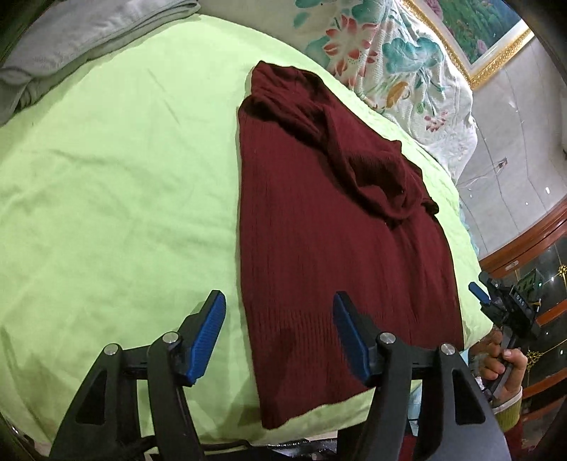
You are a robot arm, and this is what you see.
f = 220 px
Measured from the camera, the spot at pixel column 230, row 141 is 0.208 metres away.
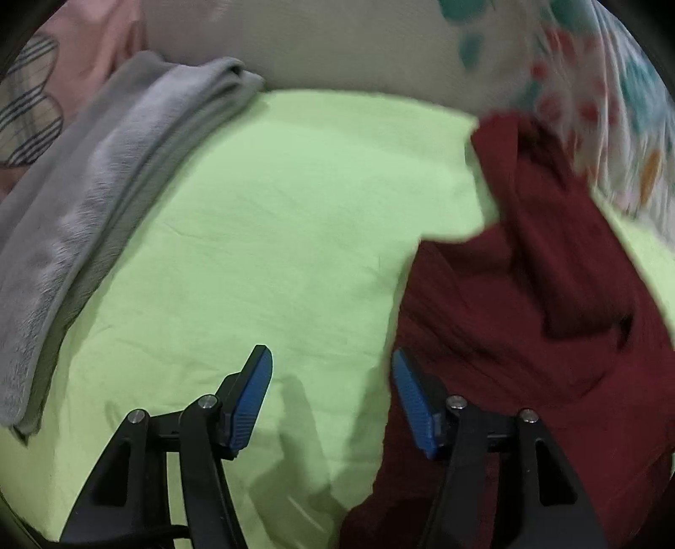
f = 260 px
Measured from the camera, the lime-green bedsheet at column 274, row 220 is 0.190 metres away.
